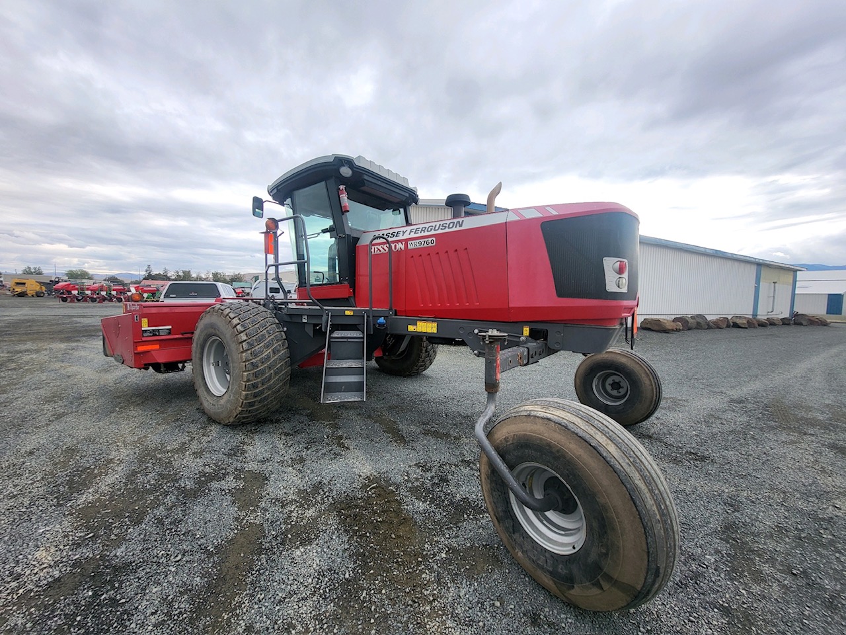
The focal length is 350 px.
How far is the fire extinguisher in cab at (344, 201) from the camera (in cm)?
381.2
